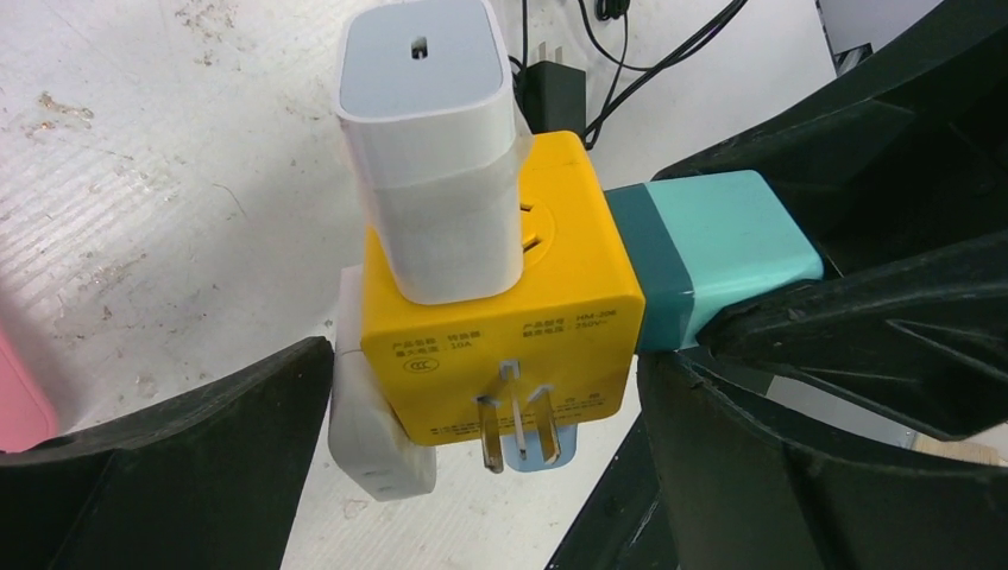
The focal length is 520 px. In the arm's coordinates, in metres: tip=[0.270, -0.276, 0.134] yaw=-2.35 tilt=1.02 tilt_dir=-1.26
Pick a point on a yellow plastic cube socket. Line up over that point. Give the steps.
Yellow plastic cube socket: pixel (511, 297)
Where the gripper would land: (483, 349)
Error right in the picture: about -0.021 m (measured parallel to the ground, though from here the point appears right of the landing spot)
Error up in the picture: about 0.017 m
Picture right, in the arm's axes = (cos(yaw), sin(yaw)) = (cos(-2.35), sin(-2.35)) = (-0.703, -0.711)
Picture up, in the arm's axes = (-sin(yaw), cos(yaw)) = (0.711, -0.703)
Move = error right * picture right + error up * picture up = -0.021 * (-0.703, -0.711) + 0.017 * (0.711, -0.703) = (0.027, 0.003) m
New position = tip + move = (0.270, -0.276) + (0.027, 0.003) = (0.297, -0.273) m
Distance to move = sqrt(0.027^2 + 0.003^2) = 0.027 m
Lined up before the move (within 0.02 m)? 0.027 >= 0.02, so no
